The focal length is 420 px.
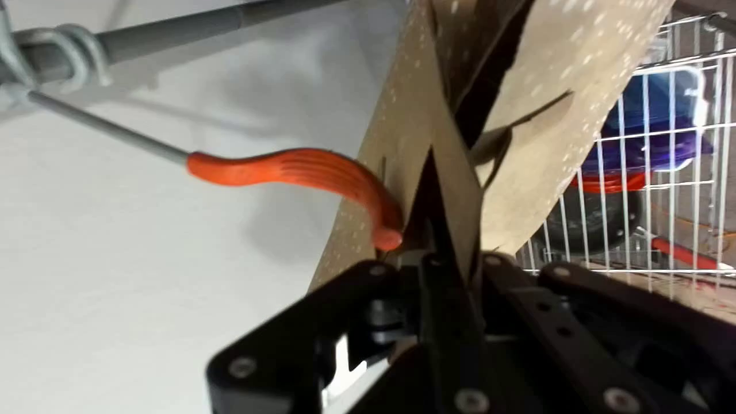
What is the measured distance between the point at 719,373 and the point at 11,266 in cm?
55.6

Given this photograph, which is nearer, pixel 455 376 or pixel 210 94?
pixel 455 376

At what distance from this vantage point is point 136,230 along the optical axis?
0.526 metres

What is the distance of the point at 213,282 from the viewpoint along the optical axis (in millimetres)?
598

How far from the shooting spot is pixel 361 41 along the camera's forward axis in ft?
3.566

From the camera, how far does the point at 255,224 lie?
2.224 ft

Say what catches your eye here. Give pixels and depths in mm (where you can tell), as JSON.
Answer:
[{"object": "orange-red hook", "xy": [299, 172]}, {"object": "thin rod", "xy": [109, 127], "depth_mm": 280}]

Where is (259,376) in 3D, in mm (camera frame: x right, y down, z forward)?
(-22, 34, 84)

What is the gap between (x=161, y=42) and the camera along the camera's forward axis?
1.389 ft

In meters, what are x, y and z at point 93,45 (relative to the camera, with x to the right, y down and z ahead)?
(-0.229, -0.135, 0.350)

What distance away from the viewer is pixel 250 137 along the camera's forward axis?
695 mm

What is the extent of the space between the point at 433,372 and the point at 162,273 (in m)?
0.545

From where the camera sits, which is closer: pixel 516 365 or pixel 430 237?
pixel 516 365

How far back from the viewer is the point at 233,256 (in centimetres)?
63.1

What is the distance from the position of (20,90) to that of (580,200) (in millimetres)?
902

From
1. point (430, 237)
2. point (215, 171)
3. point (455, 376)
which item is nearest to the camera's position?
point (455, 376)

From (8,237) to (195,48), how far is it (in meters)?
0.362

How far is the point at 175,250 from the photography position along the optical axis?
0.560m
